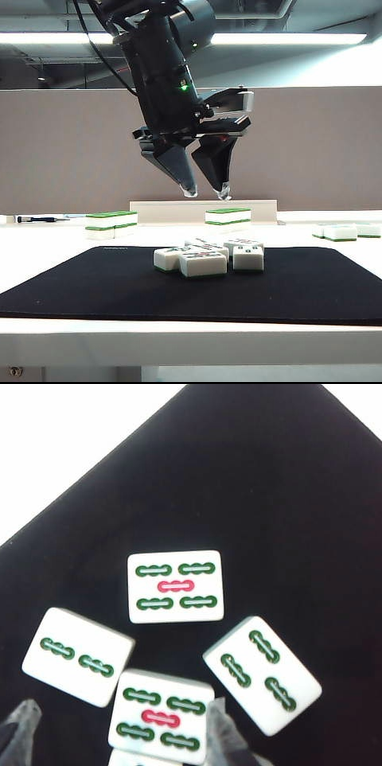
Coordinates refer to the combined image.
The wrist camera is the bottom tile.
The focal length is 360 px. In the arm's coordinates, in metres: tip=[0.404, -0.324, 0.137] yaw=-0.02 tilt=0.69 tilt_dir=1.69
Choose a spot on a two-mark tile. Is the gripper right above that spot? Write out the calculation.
Two-mark tile: pixel (78, 655)
Where the gripper would land: (148, 688)
Error right in the picture ≈ -0.032 m
Error up in the picture ≈ 0.013 m
Picture right, in the arm's axes = (cos(yaw), sin(yaw)) = (cos(-0.02), sin(-0.02)) = (1.000, -0.020)
Picture up, in the arm's axes = (-sin(yaw), cos(yaw)) = (0.020, 1.000)
Move = error right × picture right + error up × picture up = -0.032 × (1.000, -0.020) + 0.013 × (0.020, 1.000) = (-0.032, 0.014) m
Target = tip + move = (0.404, -0.324) + (-0.032, 0.014) = (0.372, -0.310) m
Length of the move = √((-0.032)² + 0.014²) = 0.035 m
Lined up (within 0.02 m)? 0.035 ≥ 0.02, so no
